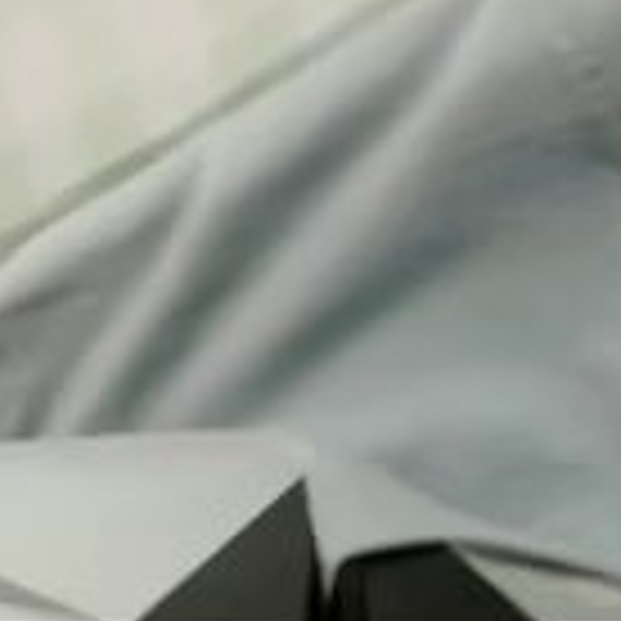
So how far away from us is the spot at pixel (438, 596) in this picture?
about 13.8 centimetres
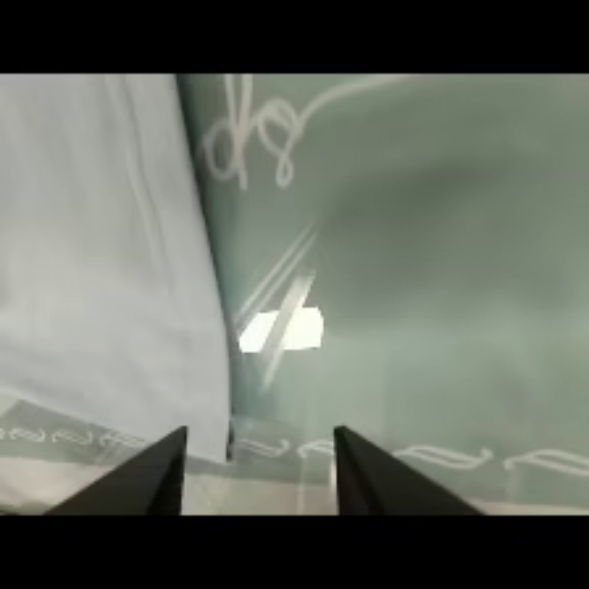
So how far away from us is the spot at pixel (514, 277) in this picture?
about 16.7 centimetres
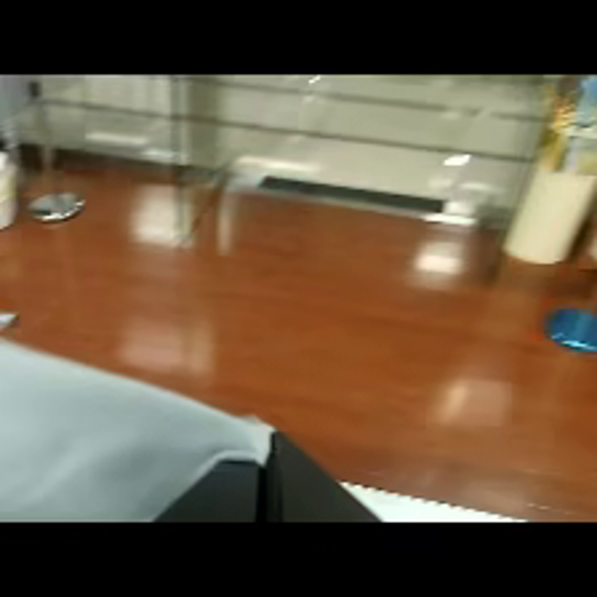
So how far away from us is the spot at pixel (214, 486) in this picture?
about 14.9 centimetres
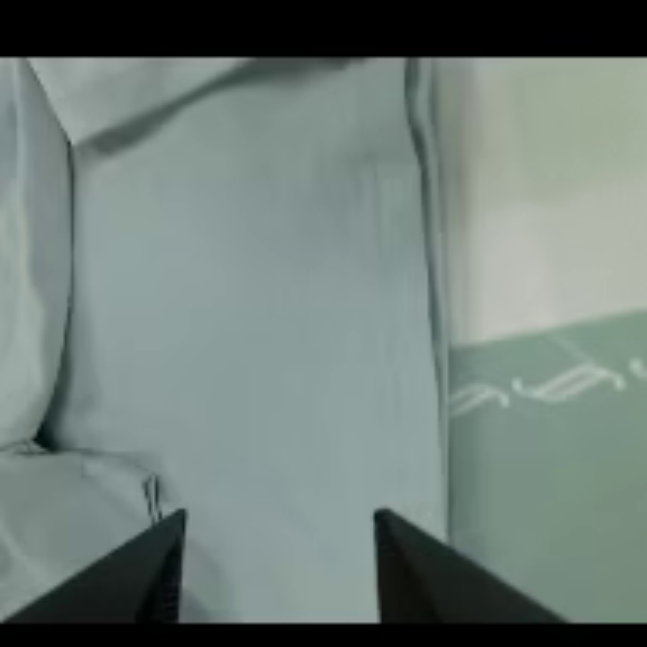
So how far away from us is the spot at pixel (402, 325) in this picture?
about 28.6 centimetres
